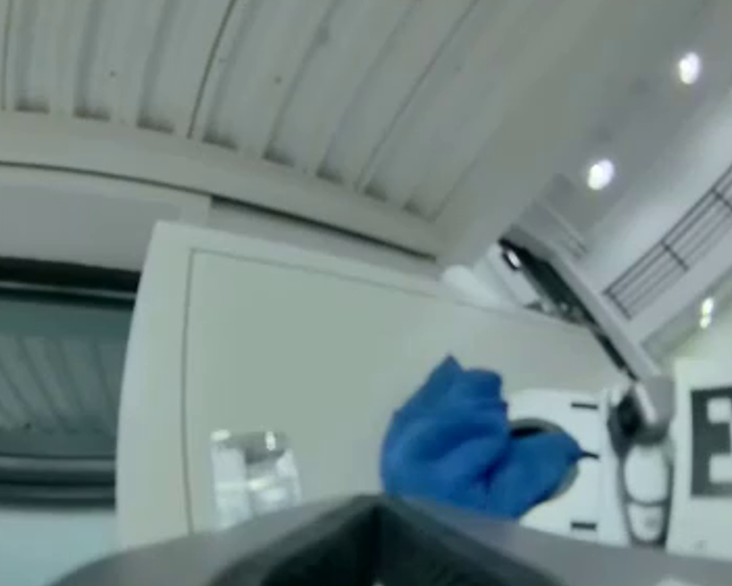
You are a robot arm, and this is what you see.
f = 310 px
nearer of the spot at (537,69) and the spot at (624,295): The spot at (537,69).
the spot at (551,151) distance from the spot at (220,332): 1.54 m.
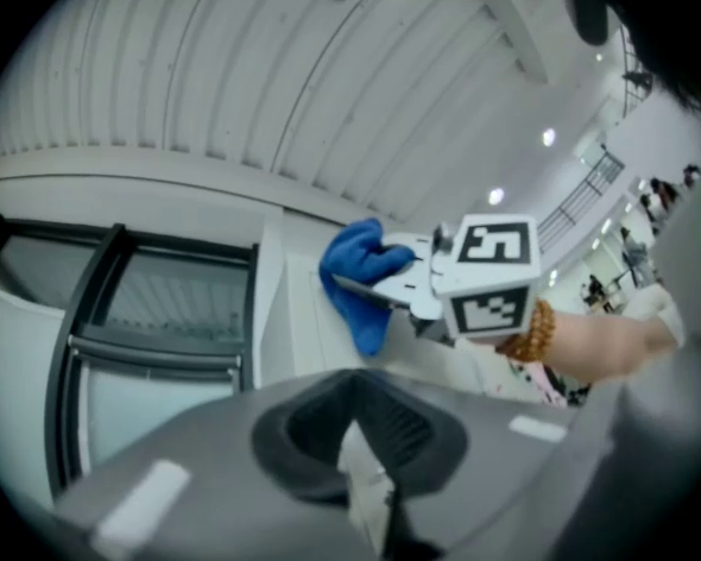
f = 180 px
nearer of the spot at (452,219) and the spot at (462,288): The spot at (462,288).
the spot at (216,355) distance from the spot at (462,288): 0.88 m.
